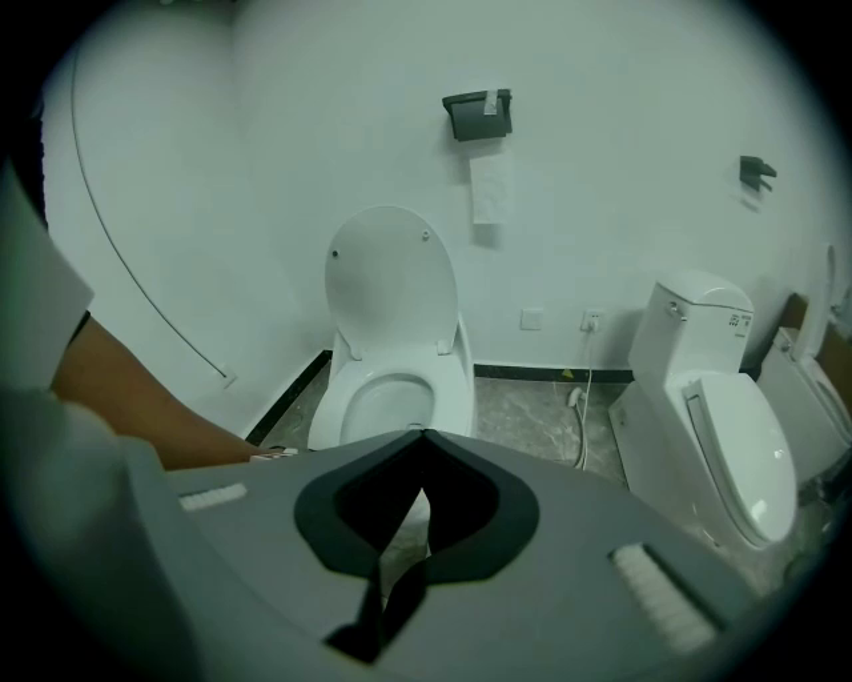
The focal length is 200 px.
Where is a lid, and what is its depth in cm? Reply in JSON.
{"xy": [392, 295], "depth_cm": 53.5}
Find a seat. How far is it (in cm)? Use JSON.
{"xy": [442, 373], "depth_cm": 50.8}
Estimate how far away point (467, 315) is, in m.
0.82
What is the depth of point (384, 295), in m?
0.54
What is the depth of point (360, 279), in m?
0.52
